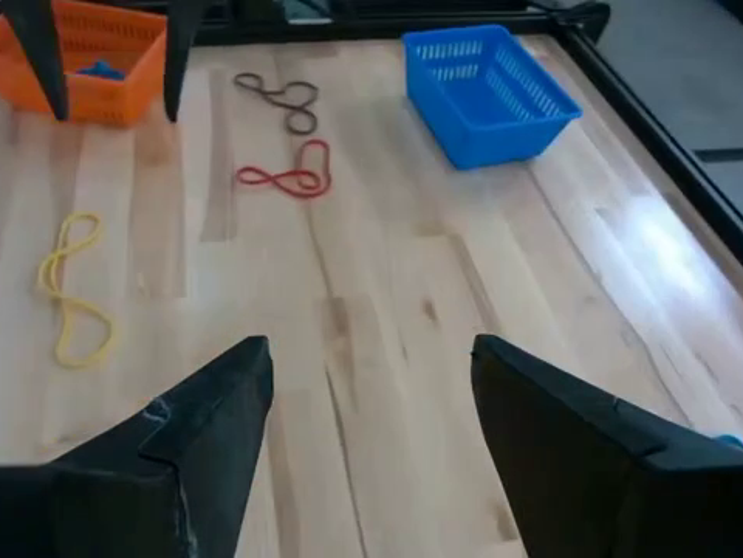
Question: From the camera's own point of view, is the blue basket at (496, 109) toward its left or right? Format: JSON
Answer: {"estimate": "right"}

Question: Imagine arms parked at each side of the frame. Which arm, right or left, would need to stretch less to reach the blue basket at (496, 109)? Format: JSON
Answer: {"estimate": "right"}

